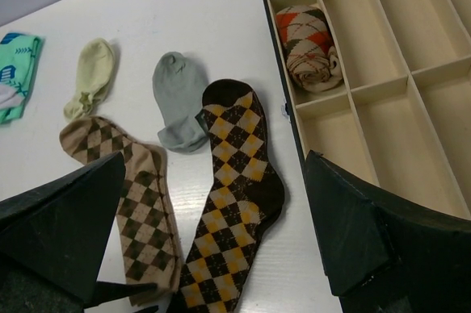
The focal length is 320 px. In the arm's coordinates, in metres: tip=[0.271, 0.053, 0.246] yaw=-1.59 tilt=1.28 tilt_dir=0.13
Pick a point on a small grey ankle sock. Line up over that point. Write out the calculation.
Small grey ankle sock: at (178, 103)
Going straight down, the gripper lands at: (315, 209)
Offset right in the picture ~ -0.179 m
Offset up in the picture ~ 0.155 m
Picture right, in the arm's axes = (cos(yaw), sin(yaw)) = (cos(-1.59), sin(-1.59)) = (-0.019, -1.000)
Picture up, in the arm's axes = (-sin(yaw), cos(yaw)) = (1.000, -0.019)
Move = offset right * picture right + offset up * picture up = -0.179 * (-0.019, -1.000) + 0.155 * (1.000, -0.019) = (0.158, 0.176) m
New position = tip + move = (0.271, 0.053) + (0.158, 0.176) = (0.429, 0.229) m
Length of the move = sqrt(0.158**2 + 0.176**2) = 0.237 m
Lined up to begin with (within 0.02 m)? 0.237 >= 0.02, so no
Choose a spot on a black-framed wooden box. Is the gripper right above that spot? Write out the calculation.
Black-framed wooden box: at (406, 81)
Going straight down, the gripper lands at: (315, 209)
Offset right in the picture ~ 0.110 m
Offset up in the picture ~ 0.119 m
Picture right, in the arm's axes = (cos(yaw), sin(yaw)) = (cos(-1.59), sin(-1.59)) = (-0.019, -1.000)
Picture up, in the arm's axes = (-sin(yaw), cos(yaw)) = (1.000, -0.019)
Move = offset right * picture right + offset up * picture up = 0.110 * (-0.019, -1.000) + 0.119 * (1.000, -0.019) = (0.117, -0.112) m
New position = tip + move = (0.271, 0.053) + (0.117, -0.112) = (0.388, -0.059) m
Length of the move = sqrt(0.117**2 + (-0.112)**2) = 0.162 m
Lined up (within 0.02 m)? 0.162 >= 0.02, so no
